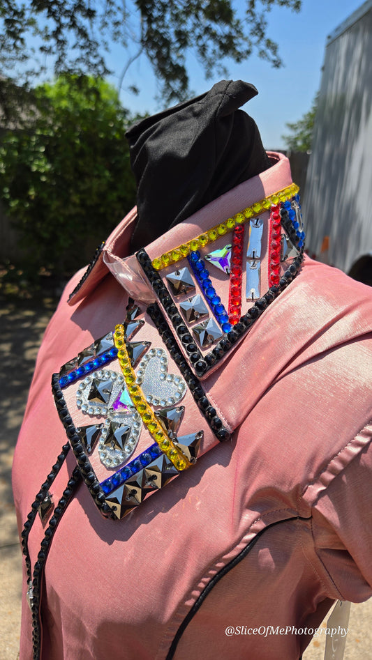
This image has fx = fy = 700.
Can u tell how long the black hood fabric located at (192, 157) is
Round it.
13 centimetres end to end.
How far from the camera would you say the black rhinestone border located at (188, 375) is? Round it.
That's 40 centimetres.
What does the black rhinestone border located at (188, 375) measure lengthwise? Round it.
It measures roughly 9 centimetres.
